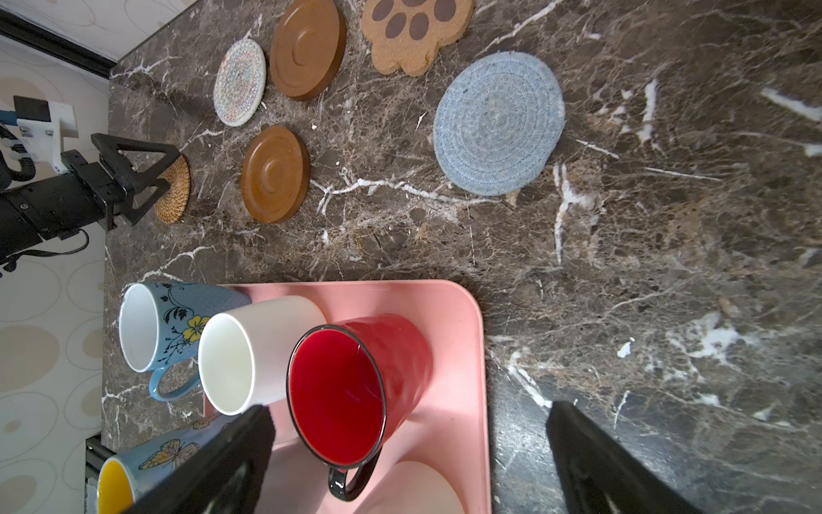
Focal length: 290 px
Q: In image terms, is the red mug left of the end effector?
a: No b: Yes
A: b
Q: In image terms, is the grey-blue coaster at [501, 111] left of the end effector?
a: No b: Yes
A: a
Q: In image terms, is the brown disc at [275, 177] left of the end effector?
a: Yes b: No
A: a
Q: Can you tell how far the brown disc at [275, 177] is from the camera?
a: 18.3 cm b: 34.8 cm
A: b
Q: In its own camera frame, must the tool tip rise or drop to point straight at the grey-blue coaster?
a: up b: down
A: a
